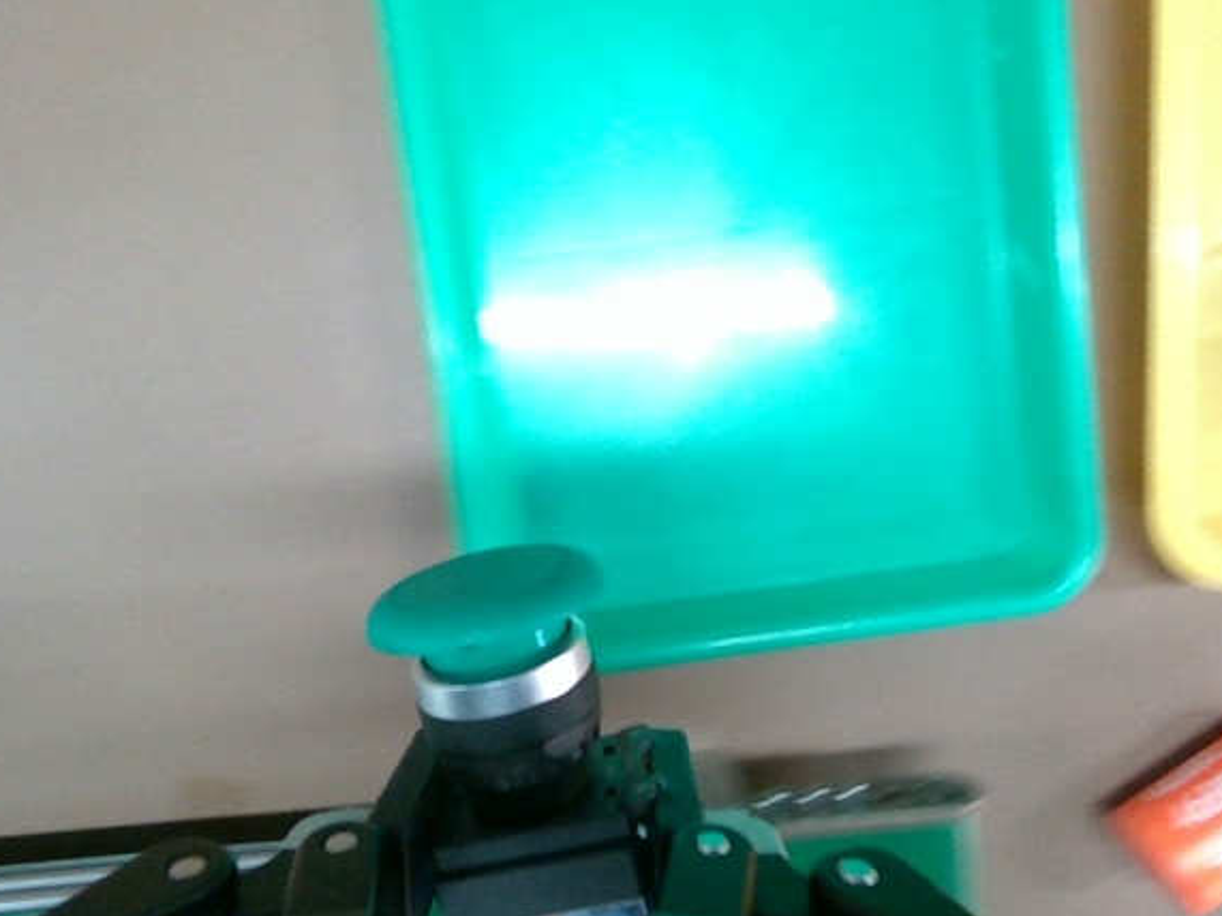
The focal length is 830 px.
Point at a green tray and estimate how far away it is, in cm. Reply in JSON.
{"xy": [747, 234], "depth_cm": 33.4}
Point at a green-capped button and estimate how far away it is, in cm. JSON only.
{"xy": [482, 615], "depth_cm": 13.3}
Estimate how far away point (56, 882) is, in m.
0.30
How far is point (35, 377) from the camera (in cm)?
33.6
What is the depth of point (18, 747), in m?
0.35
